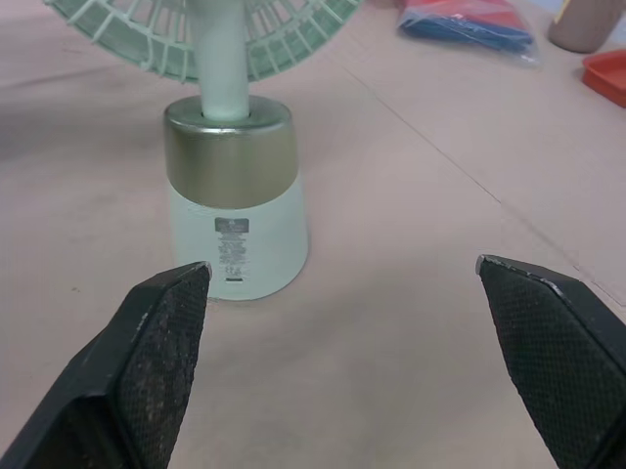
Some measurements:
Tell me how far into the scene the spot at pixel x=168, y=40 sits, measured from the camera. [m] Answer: 0.154 m.
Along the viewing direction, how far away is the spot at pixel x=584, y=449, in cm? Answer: 6.3 cm.
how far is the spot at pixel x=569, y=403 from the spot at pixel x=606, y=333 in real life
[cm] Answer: 1.4 cm.
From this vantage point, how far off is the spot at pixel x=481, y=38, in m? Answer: 0.462 m.
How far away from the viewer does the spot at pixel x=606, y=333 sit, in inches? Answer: 2.4 in.
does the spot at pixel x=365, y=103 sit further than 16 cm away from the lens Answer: Yes.
